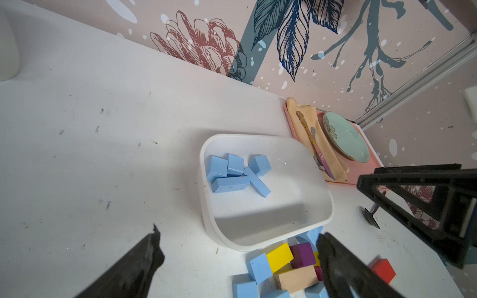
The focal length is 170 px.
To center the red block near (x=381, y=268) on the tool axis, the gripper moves 29.6 cm to the right and 27.8 cm down.
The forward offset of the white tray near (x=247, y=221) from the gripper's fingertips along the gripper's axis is 13.8 cm.
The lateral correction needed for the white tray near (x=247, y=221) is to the right.
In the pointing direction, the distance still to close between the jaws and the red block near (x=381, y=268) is 13.7 cm.
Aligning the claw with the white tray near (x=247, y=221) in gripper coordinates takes 1.8 cm to the right and 15.0 cm down.
